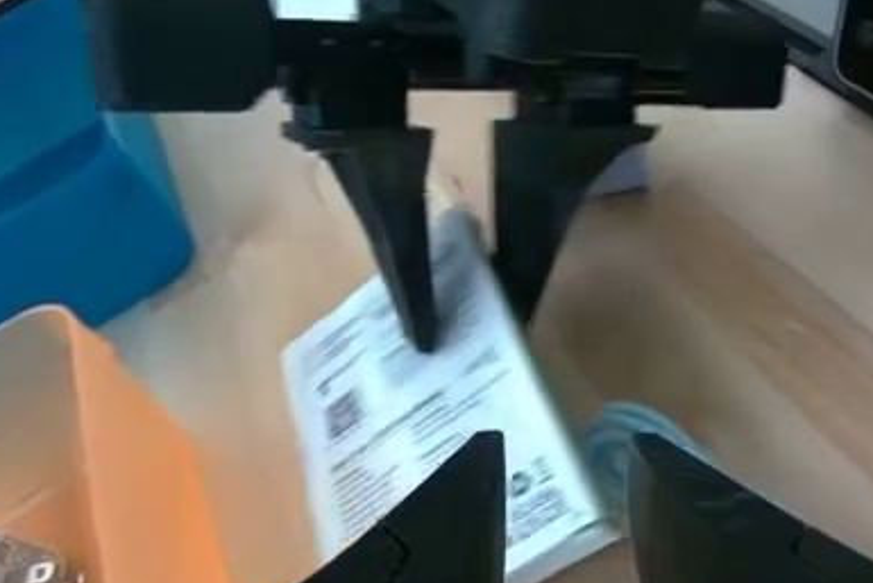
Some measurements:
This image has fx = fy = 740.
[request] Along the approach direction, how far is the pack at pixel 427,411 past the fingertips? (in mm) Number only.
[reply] 101
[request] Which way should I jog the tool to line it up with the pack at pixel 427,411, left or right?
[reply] left
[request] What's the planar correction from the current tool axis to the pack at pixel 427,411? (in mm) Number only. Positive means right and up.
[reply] (-32, -40)
